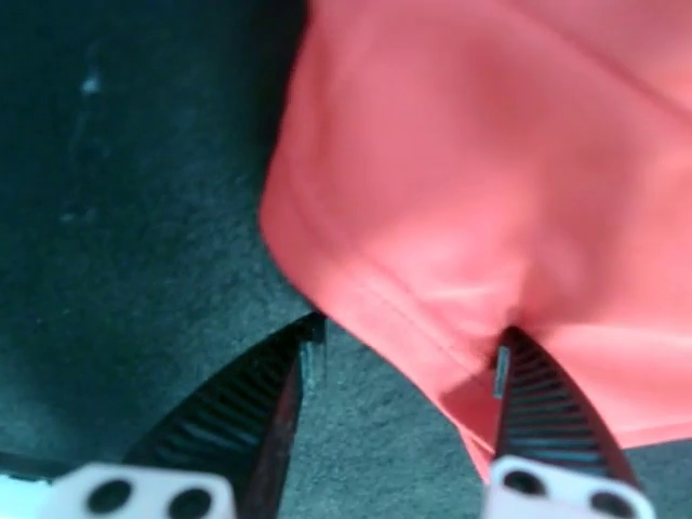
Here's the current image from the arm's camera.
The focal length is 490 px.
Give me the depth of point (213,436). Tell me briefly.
Relative to the camera, point (213,436) sits at a depth of 8.8 cm.
